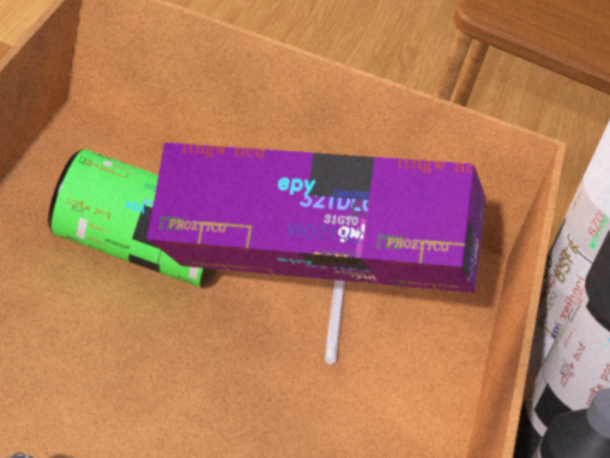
What is the distance between the camera and the box at [320, 216]?
A. 34 in
B. 72 in
=> A. 34 in
How far off is the pencil at [334, 321] from whoever took this picture?
A. 5 in
B. 10 in
C. 39 in
D. 20 in
=> C. 39 in
Between the surface at [0, 38] and the surface at [277, 269], what's closest to the camera?
A. the surface at [277, 269]
B. the surface at [0, 38]
=> A. the surface at [277, 269]
Report the depth value at the surface at [265, 210].
A. 19 in
B. 35 in
=> B. 35 in
how far apart the pencil at [334, 321] and the box at [320, 216]
A. 11 in
B. 6 in
C. 20 in
=> B. 6 in
What's the camera depth reading for the surface at [219, 235]?
A. 35 in
B. 73 in
=> A. 35 in
Please give distance of the surface at [265, 210] from the surface at [0, 38].
A. 129 in
B. 73 in
=> B. 73 in
